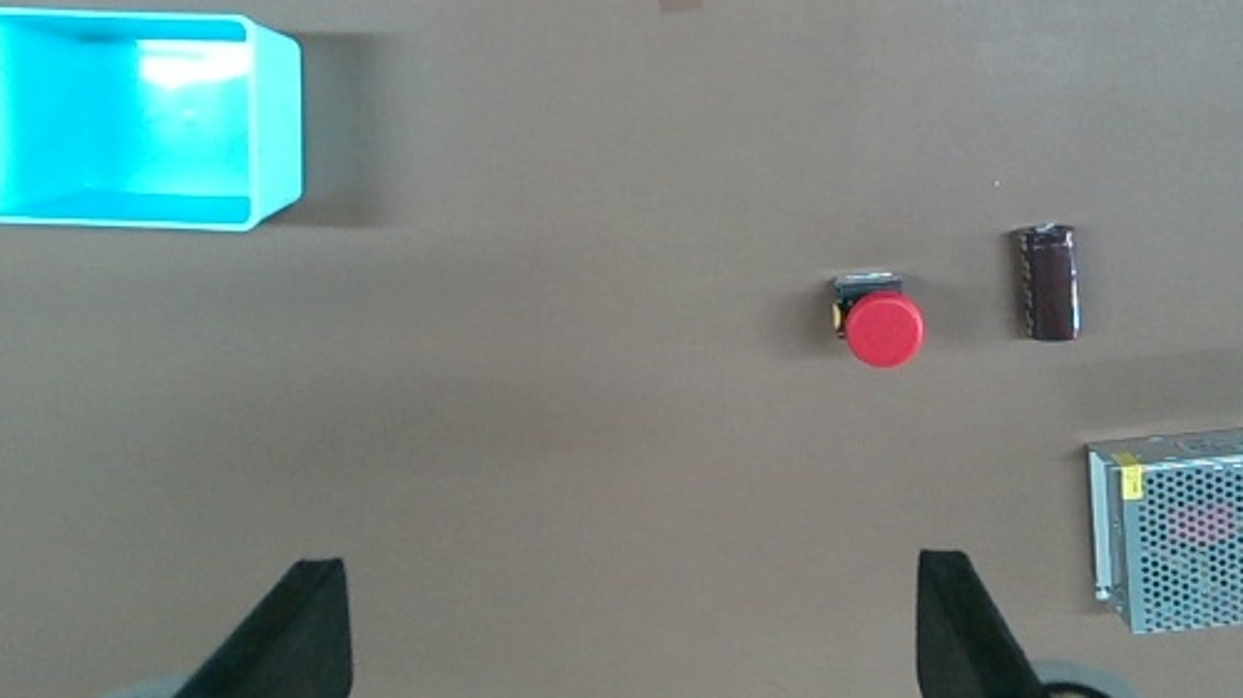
check: width of the red button < 2 centimeters? Answer yes or no.
=> No.
depth of the red button
=> Approximately 48.2 centimeters.
